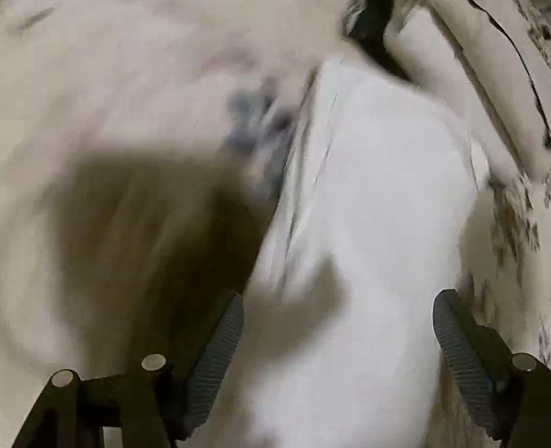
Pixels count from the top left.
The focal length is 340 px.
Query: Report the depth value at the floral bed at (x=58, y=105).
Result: 0.145 m.
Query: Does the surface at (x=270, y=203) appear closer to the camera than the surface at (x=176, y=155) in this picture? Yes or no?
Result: No.
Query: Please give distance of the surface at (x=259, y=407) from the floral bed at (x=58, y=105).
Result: 0.200 m.
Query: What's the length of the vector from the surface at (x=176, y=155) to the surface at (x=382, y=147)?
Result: 0.164 m.
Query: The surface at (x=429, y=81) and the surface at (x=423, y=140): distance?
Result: 0.060 m.
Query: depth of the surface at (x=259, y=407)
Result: 0.179 m.
